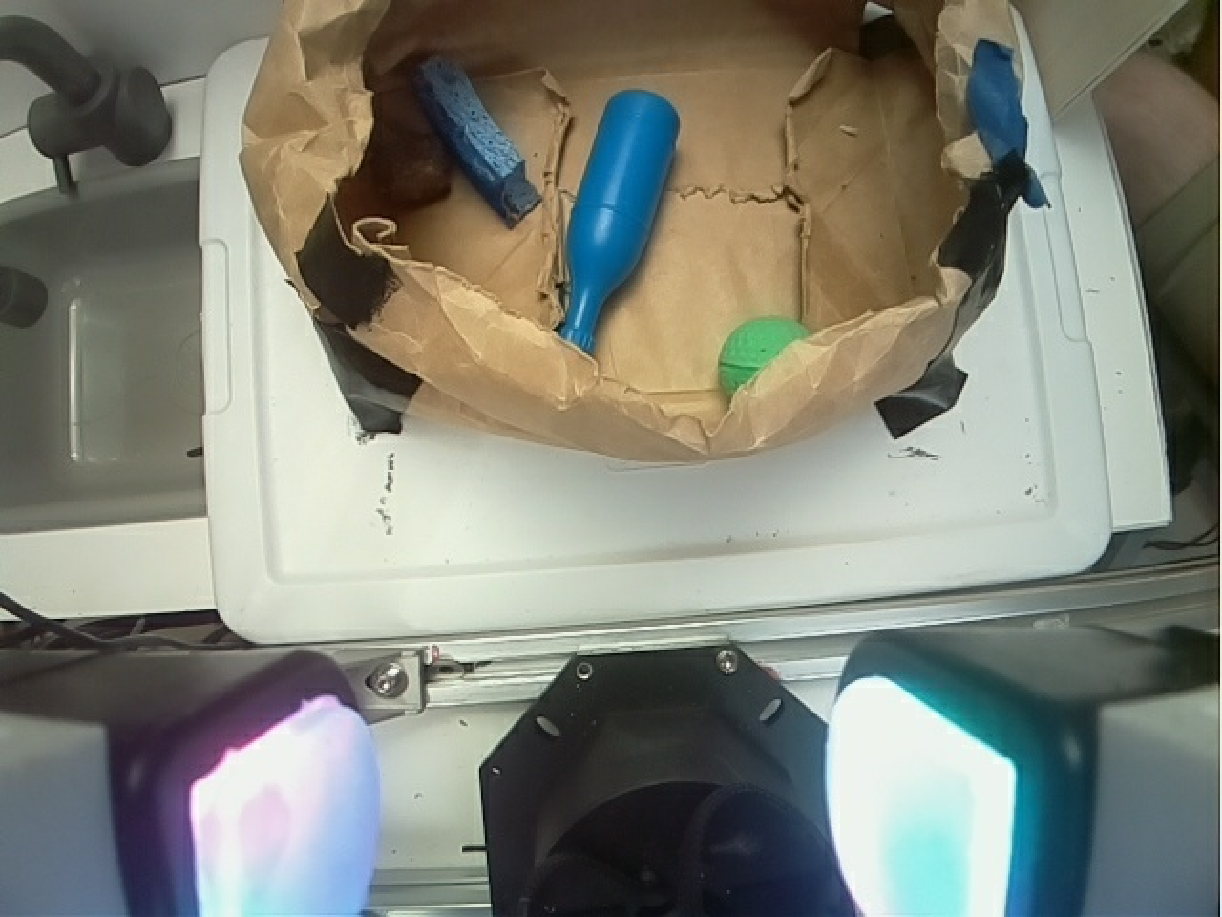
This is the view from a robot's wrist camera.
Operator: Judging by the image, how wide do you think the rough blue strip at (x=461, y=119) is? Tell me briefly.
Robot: Looks like 21 mm.
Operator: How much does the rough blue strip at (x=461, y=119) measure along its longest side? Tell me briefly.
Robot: Probably 77 mm.
